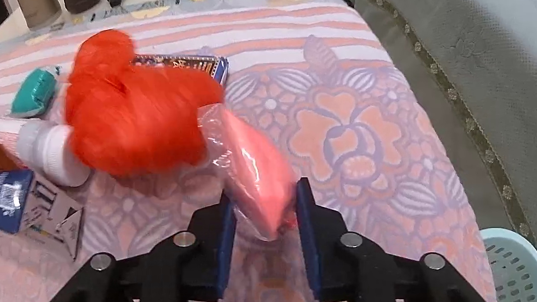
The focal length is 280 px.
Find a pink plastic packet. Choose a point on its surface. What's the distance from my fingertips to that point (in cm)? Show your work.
Where the fingertips would meet: pixel (271, 198), depth ~ 12.9 cm
Pink plastic packet: pixel (260, 180), depth ~ 10.6 cm
Forward = object depth - fingertip depth = 10.6 - 12.9 = -2.3 cm
Right of the fingertips ~ -0.4 cm
Down from the fingertips ~ -1.3 cm
Straight-line distance = sqrt(forward**2 + right**2 + down**2) = sqrt((-2.3)**2 + (-0.4)**2 + (-1.3)**2) = 2.7 cm
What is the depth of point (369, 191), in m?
0.157
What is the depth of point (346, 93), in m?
0.209
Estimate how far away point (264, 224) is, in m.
0.103
